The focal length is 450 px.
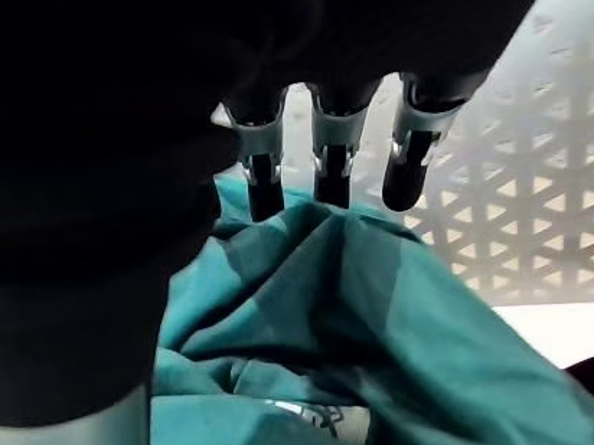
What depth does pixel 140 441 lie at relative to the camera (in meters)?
0.077

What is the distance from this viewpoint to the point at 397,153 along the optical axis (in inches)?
6.36

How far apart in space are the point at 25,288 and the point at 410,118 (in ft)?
0.404

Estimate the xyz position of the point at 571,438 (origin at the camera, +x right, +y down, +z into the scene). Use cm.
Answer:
(6.9, 5.5, 11.6)

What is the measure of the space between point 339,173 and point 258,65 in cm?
10.8

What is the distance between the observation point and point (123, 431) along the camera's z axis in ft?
0.234

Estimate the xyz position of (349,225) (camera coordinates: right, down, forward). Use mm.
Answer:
(18, 1, 162)

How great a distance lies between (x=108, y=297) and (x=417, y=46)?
6.9 centimetres

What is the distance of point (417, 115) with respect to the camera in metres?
0.146

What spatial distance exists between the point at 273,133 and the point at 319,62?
0.071 metres

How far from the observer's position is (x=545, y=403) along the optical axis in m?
0.120

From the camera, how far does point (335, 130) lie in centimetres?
16.5

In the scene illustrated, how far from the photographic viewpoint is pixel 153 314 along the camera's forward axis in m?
0.066

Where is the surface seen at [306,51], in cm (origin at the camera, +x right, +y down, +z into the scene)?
(0.1, -2.8, 8.0)

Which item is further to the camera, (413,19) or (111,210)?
(413,19)

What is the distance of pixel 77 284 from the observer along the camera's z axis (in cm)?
5.5

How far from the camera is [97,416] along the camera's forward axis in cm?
6.7

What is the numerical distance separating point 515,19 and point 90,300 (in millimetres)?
86

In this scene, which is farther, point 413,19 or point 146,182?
point 413,19

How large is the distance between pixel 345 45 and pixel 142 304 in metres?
0.055
